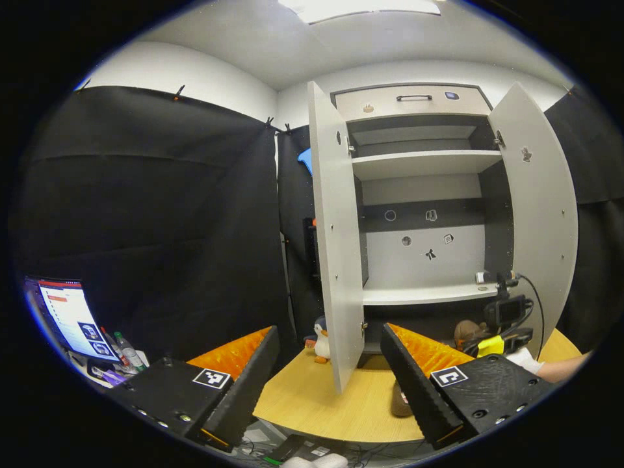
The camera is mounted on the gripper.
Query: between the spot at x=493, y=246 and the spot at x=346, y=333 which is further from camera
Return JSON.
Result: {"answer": "spot at x=493, y=246"}
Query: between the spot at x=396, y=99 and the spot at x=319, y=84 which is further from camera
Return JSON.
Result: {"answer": "spot at x=319, y=84"}
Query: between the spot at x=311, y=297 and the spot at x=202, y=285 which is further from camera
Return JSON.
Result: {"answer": "spot at x=311, y=297"}
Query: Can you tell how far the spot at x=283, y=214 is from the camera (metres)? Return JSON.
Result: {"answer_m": 1.372}
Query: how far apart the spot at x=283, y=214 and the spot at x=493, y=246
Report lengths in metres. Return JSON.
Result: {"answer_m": 1.209}
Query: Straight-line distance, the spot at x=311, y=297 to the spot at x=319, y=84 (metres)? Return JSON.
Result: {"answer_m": 2.347}
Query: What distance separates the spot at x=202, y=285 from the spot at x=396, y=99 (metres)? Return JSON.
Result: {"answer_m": 1.174}
